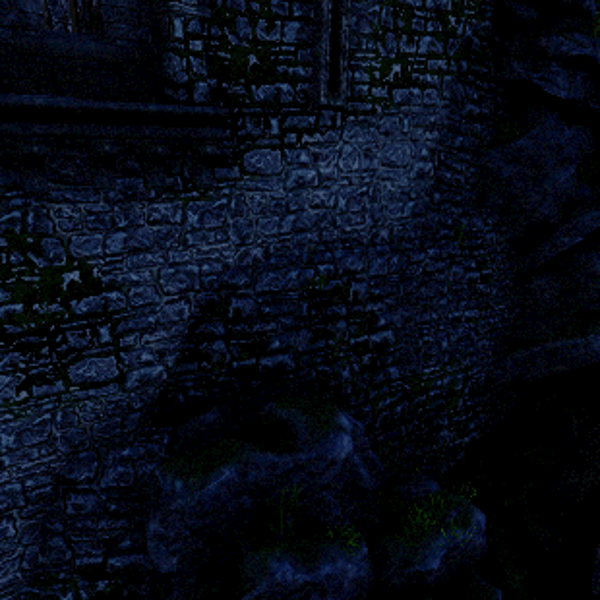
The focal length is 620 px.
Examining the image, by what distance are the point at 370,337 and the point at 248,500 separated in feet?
16.7

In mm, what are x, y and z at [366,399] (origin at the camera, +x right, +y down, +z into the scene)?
(1710, 2499, 15060)

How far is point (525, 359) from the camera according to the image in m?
17.4

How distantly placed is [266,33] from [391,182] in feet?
14.4

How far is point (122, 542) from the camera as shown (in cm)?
1213

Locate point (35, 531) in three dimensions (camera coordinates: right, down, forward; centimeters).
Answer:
(-479, 435, 1203)

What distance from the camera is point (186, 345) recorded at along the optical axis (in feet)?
41.7

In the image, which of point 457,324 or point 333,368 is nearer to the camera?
point 333,368

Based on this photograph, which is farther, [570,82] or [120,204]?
[570,82]

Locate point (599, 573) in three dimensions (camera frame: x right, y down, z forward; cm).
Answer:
(776, 712, 1448)

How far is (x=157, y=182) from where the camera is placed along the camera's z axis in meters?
11.3

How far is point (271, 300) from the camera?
13.3m

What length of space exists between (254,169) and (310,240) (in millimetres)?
2061

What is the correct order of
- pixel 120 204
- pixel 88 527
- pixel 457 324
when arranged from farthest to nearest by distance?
1. pixel 457 324
2. pixel 88 527
3. pixel 120 204

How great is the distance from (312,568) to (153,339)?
5.23 metres

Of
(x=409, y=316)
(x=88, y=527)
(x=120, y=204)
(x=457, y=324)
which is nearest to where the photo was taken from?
(x=120, y=204)

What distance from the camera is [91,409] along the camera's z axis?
12.0 m

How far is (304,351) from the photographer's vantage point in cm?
1383

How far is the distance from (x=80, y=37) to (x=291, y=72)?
3648mm

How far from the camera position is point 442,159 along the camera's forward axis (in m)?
15.3

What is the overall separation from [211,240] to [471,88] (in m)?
7.58

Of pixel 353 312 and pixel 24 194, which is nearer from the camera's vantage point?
pixel 24 194

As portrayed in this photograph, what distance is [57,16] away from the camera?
88.0ft
